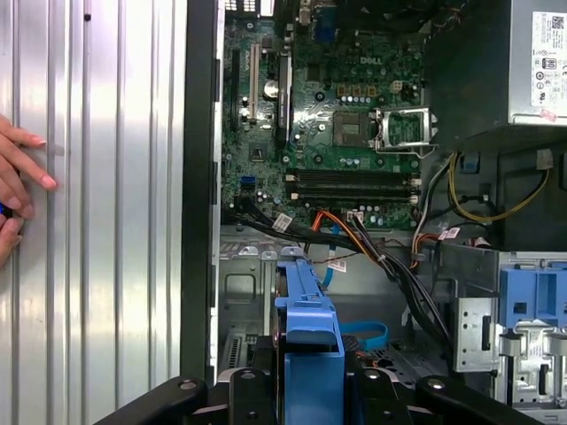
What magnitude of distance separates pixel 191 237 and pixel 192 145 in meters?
0.07

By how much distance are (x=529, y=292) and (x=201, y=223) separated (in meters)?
0.26

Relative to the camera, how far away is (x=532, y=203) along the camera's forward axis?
38.0 cm

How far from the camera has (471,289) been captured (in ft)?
1.05

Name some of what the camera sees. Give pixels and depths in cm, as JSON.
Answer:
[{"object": "power supply box", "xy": [478, 72], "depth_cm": 32.8}]

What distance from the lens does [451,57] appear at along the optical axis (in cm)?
37.5

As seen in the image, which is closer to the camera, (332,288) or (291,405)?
(291,405)

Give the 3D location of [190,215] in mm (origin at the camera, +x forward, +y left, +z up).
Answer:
(255, 67, 1)

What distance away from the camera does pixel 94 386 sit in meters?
0.42

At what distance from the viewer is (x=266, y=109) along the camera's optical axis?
413 millimetres

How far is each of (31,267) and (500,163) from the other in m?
0.59

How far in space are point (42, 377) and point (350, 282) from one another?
1.288 ft

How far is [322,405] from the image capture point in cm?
12.1

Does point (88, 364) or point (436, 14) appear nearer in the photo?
point (436, 14)

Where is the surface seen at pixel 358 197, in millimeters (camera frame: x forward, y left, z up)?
(416, -90, 23)

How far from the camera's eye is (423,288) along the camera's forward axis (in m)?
0.35

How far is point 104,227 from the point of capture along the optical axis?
0.42 meters
